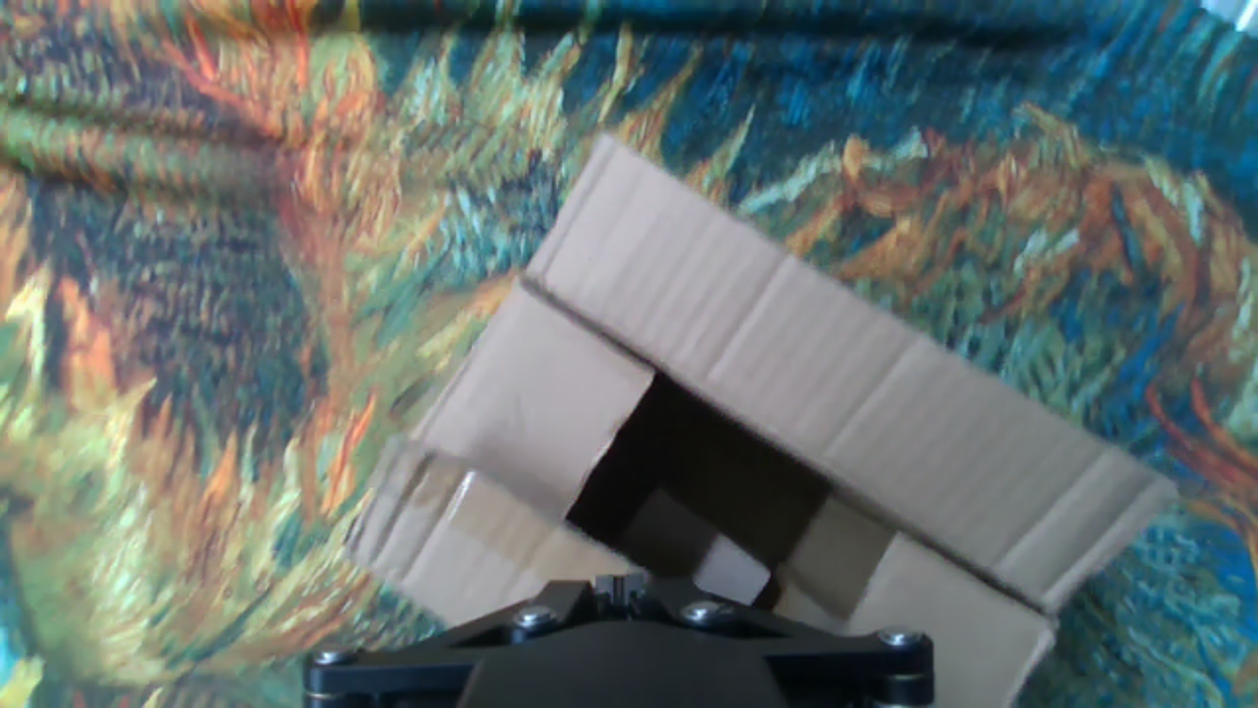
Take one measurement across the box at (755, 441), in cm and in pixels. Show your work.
Real size ≈ 20.3 cm
Edge pixels: (511, 292), (1053, 623)
Apparent size = √((1053 − 511)² + (623 − 292)²) = 635 px
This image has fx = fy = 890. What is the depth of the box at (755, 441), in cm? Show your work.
Depth = focal length × real size ÷ apparent size = 890 × 20.3 ÷ 635 = 28.5 cm
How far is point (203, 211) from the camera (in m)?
0.443
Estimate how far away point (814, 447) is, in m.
0.280
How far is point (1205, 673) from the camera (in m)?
0.412
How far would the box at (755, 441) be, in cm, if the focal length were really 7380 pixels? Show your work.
Depth = focal length × real size ÷ apparent size = 7380 × 20.3 ÷ 635 = 235.9 cm
